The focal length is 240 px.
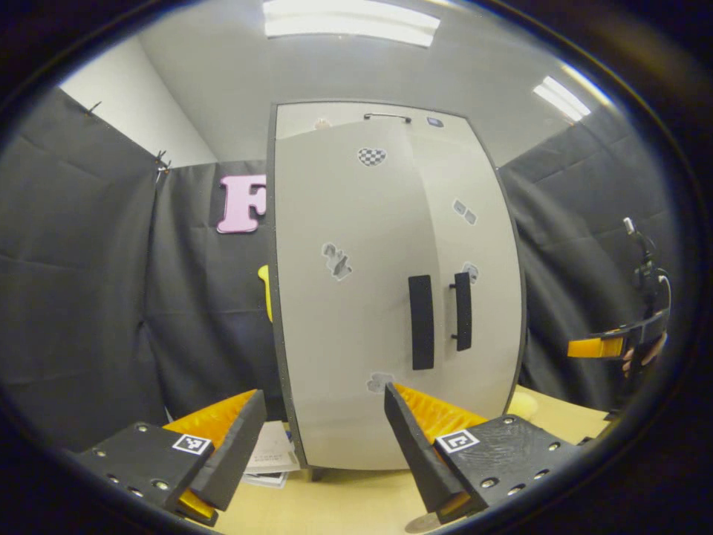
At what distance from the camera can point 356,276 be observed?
14.33 inches

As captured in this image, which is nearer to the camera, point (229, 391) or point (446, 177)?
point (446, 177)

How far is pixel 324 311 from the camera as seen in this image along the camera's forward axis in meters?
0.37

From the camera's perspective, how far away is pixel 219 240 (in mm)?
754

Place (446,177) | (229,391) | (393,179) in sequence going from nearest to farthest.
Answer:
1. (393,179)
2. (446,177)
3. (229,391)

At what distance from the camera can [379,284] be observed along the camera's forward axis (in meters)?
0.36

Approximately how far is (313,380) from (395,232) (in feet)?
1.02

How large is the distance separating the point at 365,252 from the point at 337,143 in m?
0.24

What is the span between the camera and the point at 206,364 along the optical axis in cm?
65.8

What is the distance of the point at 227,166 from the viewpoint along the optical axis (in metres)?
0.82

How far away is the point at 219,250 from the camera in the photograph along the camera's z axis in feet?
2.46

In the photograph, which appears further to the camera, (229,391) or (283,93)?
(283,93)

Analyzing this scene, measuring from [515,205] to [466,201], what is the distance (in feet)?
2.76

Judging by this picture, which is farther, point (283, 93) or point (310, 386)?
point (283, 93)

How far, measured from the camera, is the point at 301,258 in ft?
1.26

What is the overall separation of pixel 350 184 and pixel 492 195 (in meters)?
0.38

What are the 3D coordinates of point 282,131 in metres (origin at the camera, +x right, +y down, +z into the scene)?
(-0.145, -0.334, 0.416)

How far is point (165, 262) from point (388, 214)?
2.630ft

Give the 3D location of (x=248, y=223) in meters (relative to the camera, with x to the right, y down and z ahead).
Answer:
(-0.410, -0.197, 0.830)

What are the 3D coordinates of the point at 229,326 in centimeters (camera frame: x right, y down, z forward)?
(-43.5, 23.6, 71.3)

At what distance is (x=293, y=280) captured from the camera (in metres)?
0.39

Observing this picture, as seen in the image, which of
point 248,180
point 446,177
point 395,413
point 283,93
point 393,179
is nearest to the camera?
point 395,413

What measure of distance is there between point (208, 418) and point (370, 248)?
0.32 meters
